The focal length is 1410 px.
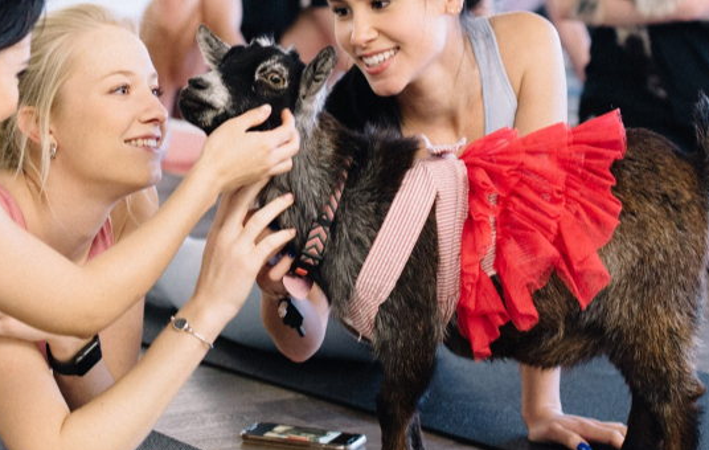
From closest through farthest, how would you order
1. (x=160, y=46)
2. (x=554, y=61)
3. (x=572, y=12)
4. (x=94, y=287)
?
(x=94, y=287), (x=554, y=61), (x=572, y=12), (x=160, y=46)

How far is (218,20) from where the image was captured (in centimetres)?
502

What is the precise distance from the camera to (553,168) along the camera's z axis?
2.08 metres

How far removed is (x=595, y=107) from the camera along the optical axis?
410cm

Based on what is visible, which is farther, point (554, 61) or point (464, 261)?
point (554, 61)

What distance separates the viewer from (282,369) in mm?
3006

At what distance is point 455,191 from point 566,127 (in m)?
0.20

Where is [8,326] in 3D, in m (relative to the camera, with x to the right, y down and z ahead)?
(-0.49, 0.14, 2.01)

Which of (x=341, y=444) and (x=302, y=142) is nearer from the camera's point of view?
(x=302, y=142)

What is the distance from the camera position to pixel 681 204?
2158 millimetres

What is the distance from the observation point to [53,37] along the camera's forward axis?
2.18 m

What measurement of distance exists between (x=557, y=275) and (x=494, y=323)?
0.12 m

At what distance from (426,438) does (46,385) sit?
0.79 meters

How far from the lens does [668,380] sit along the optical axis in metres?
2.14

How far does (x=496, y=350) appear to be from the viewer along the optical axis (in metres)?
2.19

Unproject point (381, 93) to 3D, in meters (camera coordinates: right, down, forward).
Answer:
(0.05, -0.23, 2.50)

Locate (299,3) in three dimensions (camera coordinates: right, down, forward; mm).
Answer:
(-205, -826, 5234)

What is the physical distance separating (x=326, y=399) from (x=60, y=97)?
3.06ft

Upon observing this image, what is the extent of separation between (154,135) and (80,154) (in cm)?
12

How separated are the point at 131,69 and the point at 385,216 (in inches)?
17.8

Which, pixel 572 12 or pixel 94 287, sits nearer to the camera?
pixel 94 287

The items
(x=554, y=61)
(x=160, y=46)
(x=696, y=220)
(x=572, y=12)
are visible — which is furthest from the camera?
(x=160, y=46)

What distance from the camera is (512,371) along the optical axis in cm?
305
